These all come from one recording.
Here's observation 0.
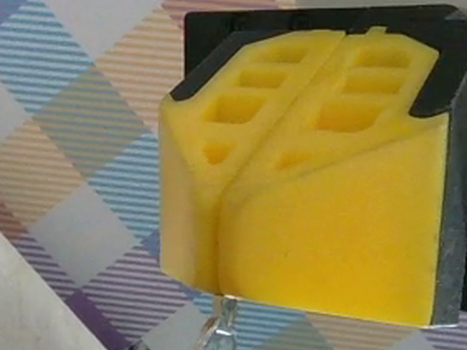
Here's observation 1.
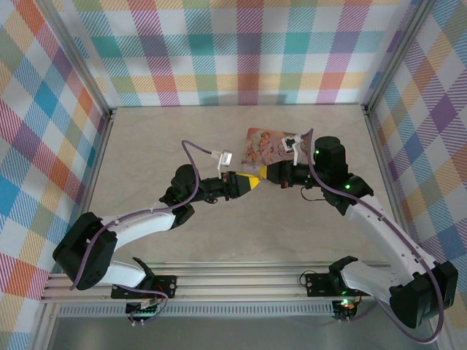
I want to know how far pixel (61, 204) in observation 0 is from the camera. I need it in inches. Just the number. 26.8
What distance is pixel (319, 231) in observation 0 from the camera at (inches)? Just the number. 3.6
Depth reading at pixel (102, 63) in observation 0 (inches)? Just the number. 25.4
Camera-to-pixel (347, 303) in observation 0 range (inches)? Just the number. 3.8
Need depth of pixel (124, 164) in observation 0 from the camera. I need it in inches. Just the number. 26.5
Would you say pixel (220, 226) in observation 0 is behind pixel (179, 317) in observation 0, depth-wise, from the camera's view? no
